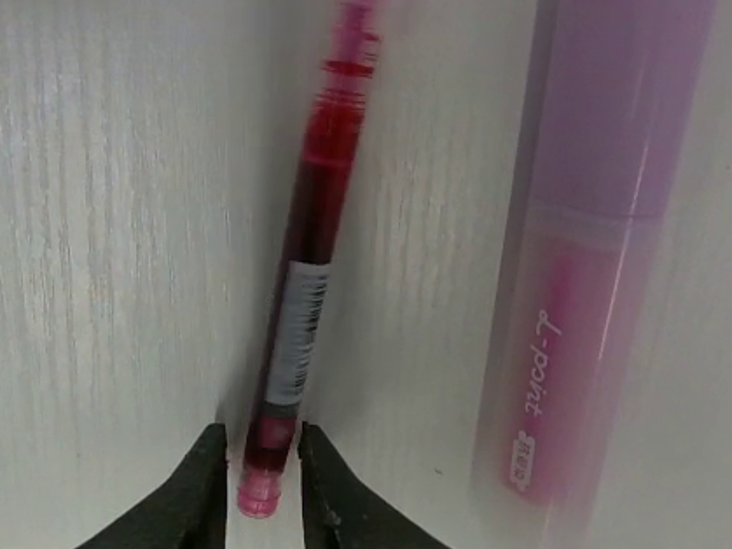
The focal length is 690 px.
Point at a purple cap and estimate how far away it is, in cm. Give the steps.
Location: (636, 0)
Opposite edges: (552, 56), (694, 84)
Size in pixels = √((694 - 552)² + (84 - 56)²) = 145 px
Actual size ≈ 2.2 cm
Depth = focal length × actual size / size in pixels = 690 × 2.2 / 145 = 10.5 cm
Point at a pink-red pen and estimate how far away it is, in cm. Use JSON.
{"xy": [341, 102], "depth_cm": 12.0}
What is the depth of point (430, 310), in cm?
13.9
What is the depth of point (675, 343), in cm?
14.1
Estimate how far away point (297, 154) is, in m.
0.126
